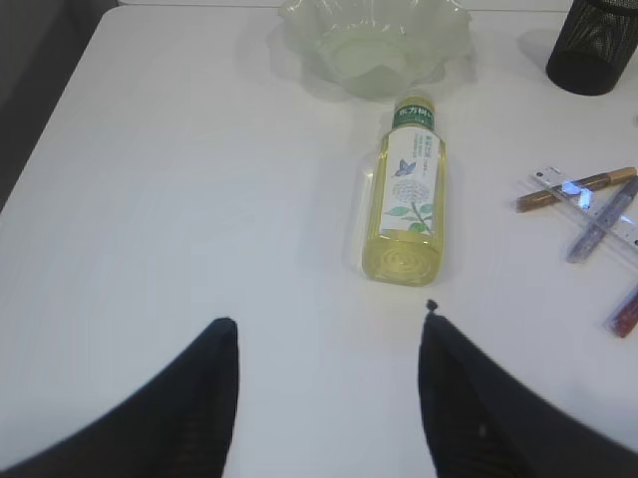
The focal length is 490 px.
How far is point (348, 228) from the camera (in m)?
0.437
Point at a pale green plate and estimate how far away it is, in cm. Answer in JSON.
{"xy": [372, 41], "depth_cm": 61.9}
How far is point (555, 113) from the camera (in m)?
0.541
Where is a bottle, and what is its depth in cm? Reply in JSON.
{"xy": [404, 192], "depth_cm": 38.4}
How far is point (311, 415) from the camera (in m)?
0.337
